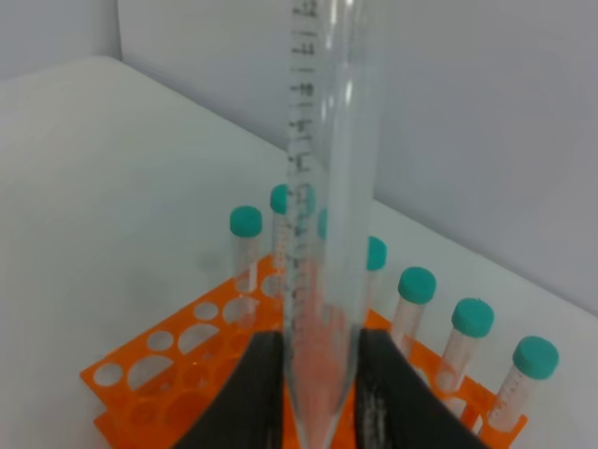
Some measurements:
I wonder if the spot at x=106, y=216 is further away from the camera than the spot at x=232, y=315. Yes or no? Yes
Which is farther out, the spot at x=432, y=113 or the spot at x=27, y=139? The spot at x=27, y=139
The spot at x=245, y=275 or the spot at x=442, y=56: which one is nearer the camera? The spot at x=245, y=275
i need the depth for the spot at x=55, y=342 Approximately 41.5 centimetres
